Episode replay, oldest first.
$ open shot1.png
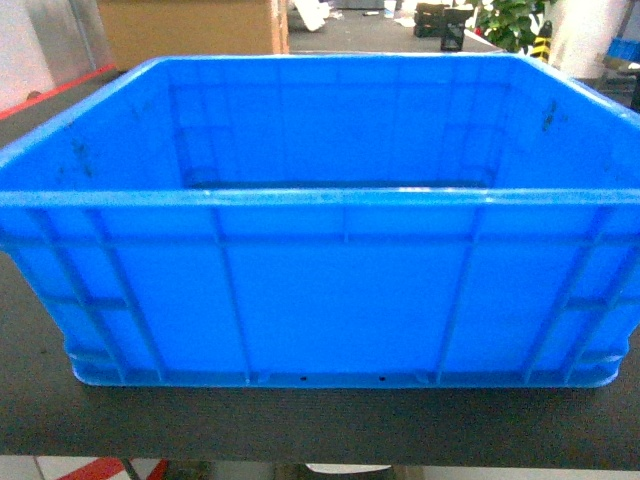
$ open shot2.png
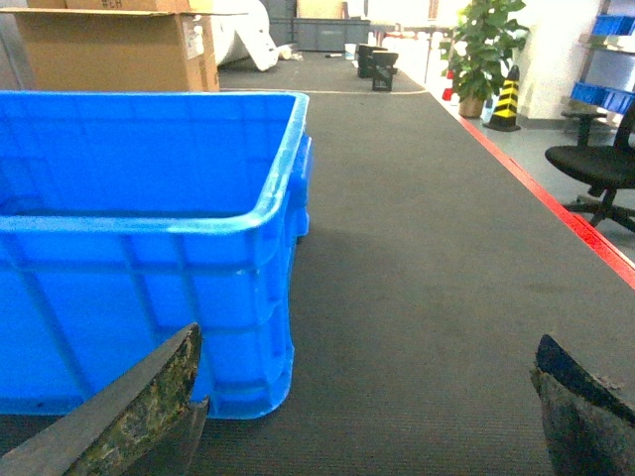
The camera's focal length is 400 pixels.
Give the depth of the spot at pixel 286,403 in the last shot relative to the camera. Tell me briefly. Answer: About 30.9 cm from the camera.
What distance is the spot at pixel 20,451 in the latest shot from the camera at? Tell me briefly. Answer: About 6.1 cm from the camera.
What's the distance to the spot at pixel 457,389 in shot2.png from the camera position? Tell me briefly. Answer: Around 32.2 cm.
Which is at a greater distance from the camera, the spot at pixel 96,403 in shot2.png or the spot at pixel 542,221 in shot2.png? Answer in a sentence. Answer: The spot at pixel 542,221 in shot2.png is farther.
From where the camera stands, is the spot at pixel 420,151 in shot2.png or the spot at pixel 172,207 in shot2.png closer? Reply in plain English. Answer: The spot at pixel 172,207 in shot2.png, by the look of it.
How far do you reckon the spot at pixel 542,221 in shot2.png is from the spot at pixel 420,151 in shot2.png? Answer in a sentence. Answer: It's about 35.2 cm.
